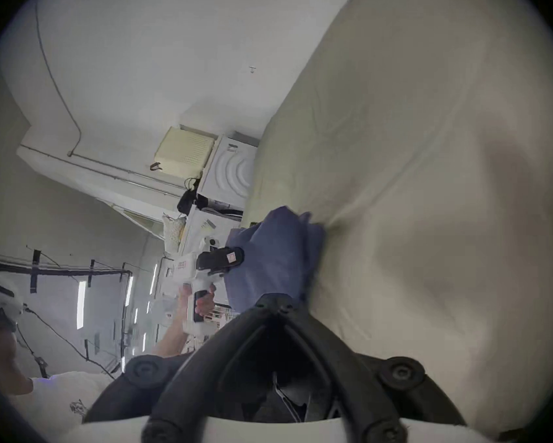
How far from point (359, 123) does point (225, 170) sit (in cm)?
121.0

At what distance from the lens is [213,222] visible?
117.7 centimetres

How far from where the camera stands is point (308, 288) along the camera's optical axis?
0.25m

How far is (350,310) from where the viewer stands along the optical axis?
167 mm

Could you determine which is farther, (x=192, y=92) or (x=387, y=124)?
(x=192, y=92)

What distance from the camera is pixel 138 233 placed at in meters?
4.68

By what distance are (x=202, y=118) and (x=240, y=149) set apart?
1.548 ft

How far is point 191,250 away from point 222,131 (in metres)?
1.07

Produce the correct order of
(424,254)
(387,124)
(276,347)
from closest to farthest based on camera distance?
(276,347) < (424,254) < (387,124)

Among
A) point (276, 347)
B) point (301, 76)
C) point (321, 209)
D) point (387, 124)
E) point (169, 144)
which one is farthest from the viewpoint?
point (169, 144)

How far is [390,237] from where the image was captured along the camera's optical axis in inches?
5.63

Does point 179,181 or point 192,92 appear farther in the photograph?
point 179,181

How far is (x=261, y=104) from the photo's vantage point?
45.50 inches

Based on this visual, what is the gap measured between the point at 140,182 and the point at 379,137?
94.78 inches

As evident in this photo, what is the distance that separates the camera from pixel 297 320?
7.8cm

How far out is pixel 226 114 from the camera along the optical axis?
50.84 inches

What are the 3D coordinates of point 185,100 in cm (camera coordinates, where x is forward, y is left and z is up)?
(116.3, 73.2, 95.8)

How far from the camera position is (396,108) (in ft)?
0.50

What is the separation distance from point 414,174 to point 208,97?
1.48 metres

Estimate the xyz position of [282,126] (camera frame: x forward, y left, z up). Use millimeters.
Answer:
(719, -27, 401)

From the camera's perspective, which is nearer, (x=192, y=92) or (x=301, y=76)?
(x=301, y=76)

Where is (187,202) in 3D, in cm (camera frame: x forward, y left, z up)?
(124.8, 64.5, 13.7)

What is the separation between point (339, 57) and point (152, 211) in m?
2.54
